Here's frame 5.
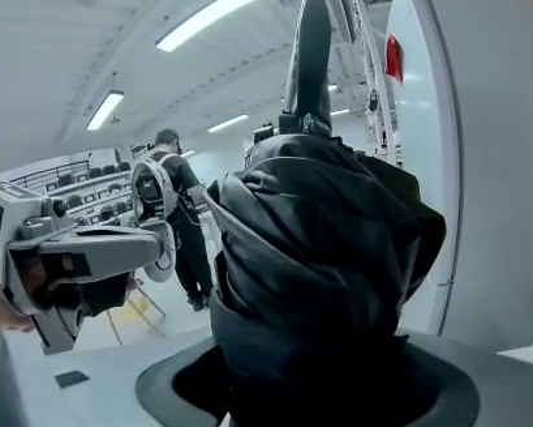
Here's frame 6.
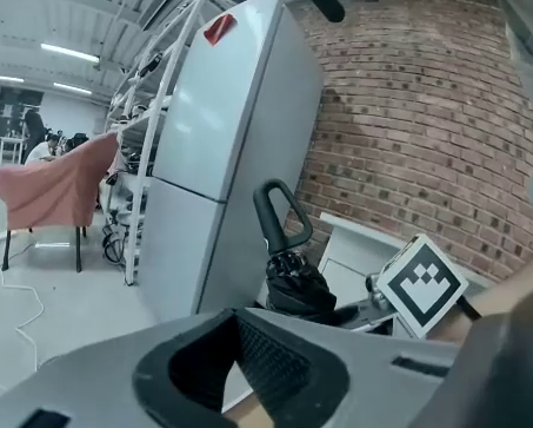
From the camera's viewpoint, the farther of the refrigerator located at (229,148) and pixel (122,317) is pixel (122,317).
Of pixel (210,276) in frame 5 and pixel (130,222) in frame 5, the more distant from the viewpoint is pixel (130,222) in frame 5.
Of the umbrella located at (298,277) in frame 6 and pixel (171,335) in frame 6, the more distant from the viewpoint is the umbrella located at (298,277) in frame 6.
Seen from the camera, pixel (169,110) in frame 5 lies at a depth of 3.72 metres.
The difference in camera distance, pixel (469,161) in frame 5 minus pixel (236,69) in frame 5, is -2.65 metres.
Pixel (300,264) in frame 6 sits 0.21 metres from the camera.
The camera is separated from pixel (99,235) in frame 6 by 1.17 metres.
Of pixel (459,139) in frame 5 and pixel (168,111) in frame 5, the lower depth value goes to pixel (459,139) in frame 5.
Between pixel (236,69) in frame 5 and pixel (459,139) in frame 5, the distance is 3.58 metres.
